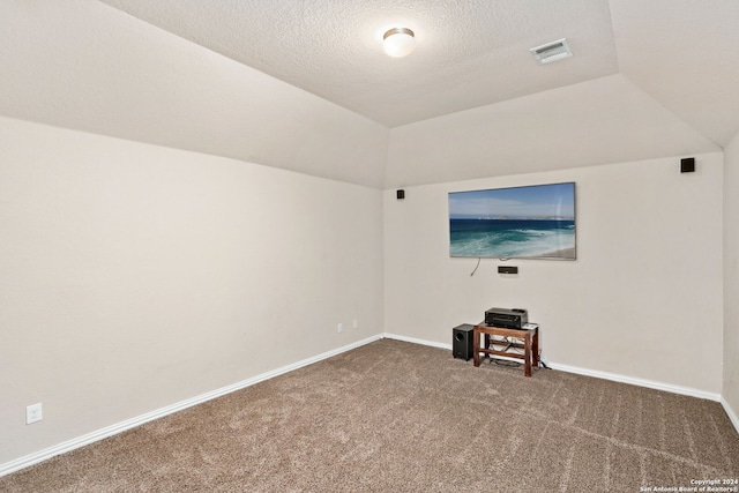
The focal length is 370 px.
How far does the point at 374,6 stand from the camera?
2082mm

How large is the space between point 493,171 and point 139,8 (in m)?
3.62

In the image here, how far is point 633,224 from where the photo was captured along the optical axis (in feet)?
11.8

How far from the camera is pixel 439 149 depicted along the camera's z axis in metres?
4.36

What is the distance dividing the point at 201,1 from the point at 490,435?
10.8 ft

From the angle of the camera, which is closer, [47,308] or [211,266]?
[47,308]

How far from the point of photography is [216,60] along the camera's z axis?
2.61 metres

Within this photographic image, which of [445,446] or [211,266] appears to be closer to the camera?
[445,446]

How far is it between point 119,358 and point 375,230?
133 inches

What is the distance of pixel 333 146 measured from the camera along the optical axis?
4102 millimetres

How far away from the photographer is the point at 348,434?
2.71m

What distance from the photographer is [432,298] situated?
5027mm

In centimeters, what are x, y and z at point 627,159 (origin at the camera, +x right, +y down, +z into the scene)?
(250, -84, 359)

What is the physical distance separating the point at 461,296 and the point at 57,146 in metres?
4.21

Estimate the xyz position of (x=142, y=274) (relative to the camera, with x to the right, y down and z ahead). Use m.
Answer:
(-1.80, 0.22, 2.95)

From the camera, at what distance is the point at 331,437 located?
2678mm

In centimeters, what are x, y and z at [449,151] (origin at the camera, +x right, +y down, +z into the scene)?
(94, -111, 433)

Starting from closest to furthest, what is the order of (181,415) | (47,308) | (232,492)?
1. (232,492)
2. (47,308)
3. (181,415)

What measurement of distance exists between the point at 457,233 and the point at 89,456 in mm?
4078

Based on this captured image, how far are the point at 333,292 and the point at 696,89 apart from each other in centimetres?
377

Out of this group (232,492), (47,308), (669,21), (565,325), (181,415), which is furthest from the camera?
(565,325)

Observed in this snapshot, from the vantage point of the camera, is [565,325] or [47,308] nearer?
[47,308]

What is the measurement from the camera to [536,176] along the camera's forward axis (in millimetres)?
4168
